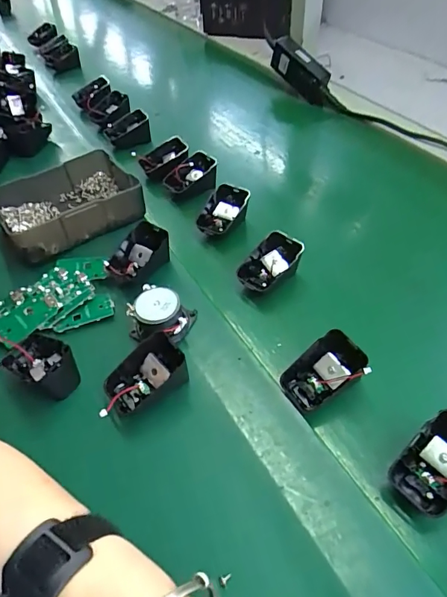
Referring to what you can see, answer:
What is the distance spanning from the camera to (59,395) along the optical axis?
1.281 feet

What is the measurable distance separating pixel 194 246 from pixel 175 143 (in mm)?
181

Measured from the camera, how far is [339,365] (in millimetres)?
383

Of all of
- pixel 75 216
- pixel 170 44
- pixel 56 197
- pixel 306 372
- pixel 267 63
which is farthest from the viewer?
pixel 170 44

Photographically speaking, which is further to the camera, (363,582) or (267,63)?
(267,63)

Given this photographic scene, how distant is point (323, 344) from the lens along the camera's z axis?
15.01 inches

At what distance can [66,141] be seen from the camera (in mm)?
707

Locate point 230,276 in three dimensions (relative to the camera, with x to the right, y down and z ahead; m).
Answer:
(0.007, -0.024, 0.474)

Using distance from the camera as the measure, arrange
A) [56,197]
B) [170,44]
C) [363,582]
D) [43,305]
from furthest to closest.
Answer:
[170,44], [56,197], [43,305], [363,582]

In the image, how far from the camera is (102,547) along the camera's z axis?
231 mm

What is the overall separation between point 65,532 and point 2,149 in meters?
0.607

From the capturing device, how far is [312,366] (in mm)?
387

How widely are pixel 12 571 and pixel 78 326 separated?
251 millimetres

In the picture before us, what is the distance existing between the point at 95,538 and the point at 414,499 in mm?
217

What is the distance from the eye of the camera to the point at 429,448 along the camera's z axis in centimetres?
32.4

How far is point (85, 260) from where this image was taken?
0.488m

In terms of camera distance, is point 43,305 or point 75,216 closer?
point 43,305

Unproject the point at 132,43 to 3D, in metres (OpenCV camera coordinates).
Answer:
(-0.261, -0.728, 1.256)

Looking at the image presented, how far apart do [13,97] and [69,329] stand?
45.6 centimetres

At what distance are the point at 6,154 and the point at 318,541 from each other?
66.7 cm

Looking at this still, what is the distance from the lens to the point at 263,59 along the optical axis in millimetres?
966

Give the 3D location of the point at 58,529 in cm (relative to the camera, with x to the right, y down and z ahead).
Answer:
(-8.8, 12.3, 23.3)

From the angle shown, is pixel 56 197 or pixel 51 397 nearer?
pixel 51 397
